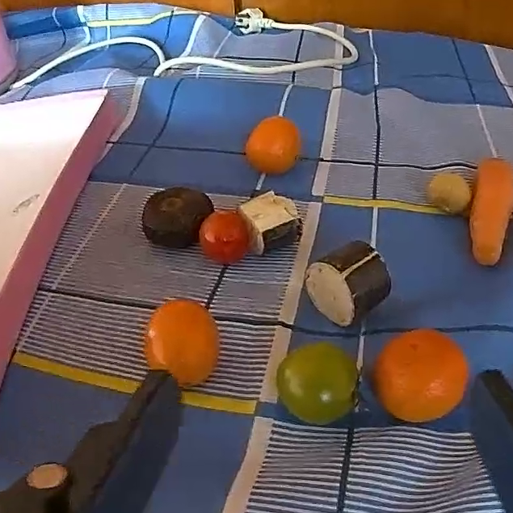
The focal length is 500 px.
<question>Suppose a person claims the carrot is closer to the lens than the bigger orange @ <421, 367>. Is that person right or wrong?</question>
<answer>wrong</answer>
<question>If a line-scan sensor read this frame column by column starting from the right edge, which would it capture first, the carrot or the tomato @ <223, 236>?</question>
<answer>the carrot</answer>
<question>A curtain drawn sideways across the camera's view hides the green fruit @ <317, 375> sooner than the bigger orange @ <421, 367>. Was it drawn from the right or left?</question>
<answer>left</answer>
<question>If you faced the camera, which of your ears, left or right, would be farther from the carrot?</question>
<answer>right</answer>
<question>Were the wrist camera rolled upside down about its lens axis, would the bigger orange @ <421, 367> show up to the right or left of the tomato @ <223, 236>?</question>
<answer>left</answer>
